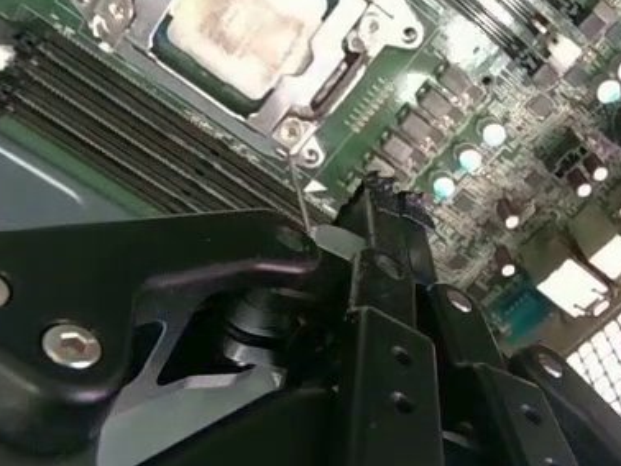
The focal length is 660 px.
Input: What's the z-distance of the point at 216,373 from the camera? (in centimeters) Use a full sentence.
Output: Along the camera's viewing axis, the point at 216,373 is 10.5 centimeters out.
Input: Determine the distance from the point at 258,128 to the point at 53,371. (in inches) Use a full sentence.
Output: A straight line from the point at 258,128 to the point at 53,371 would be 6.9 inches long.
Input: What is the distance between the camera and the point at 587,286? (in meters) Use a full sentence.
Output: The z-distance from the camera to the point at 587,286 is 0.233 meters.
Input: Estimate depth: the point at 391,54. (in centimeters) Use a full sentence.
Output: In this image, the depth of the point at 391,54 is roughly 22.5 centimeters.
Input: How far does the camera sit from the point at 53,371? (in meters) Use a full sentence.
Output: The distance between the lens and the point at 53,371 is 0.067 meters.
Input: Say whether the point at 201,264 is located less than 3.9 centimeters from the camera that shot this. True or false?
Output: false
